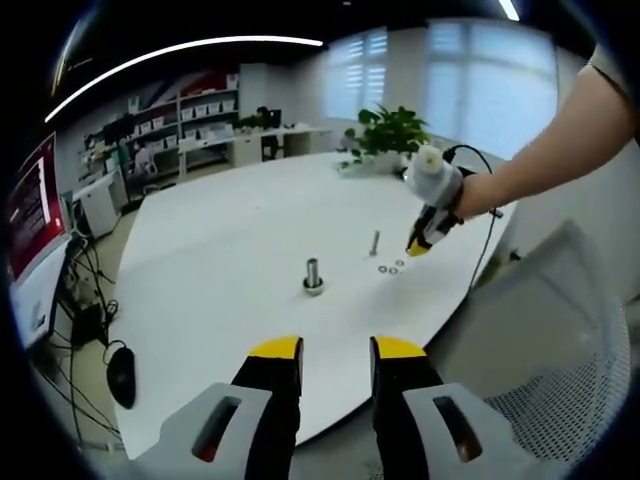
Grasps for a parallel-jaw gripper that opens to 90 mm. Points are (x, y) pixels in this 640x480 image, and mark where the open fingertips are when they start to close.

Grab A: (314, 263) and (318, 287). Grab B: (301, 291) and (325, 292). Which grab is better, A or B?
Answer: A

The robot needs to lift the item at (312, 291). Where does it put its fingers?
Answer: [[298, 280], [326, 269]]

